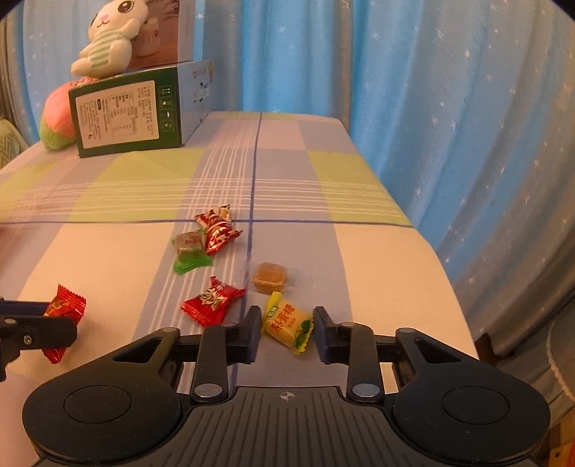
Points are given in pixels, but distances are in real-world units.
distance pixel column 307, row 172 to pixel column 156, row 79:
25.4 cm
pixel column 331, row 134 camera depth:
45.0 cm
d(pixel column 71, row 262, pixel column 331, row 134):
44.0 cm
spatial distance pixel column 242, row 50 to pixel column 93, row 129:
37.1 cm
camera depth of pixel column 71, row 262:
18.8 cm
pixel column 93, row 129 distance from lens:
31.7 cm
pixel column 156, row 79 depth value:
28.8 cm
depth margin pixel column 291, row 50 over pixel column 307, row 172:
21.6 cm
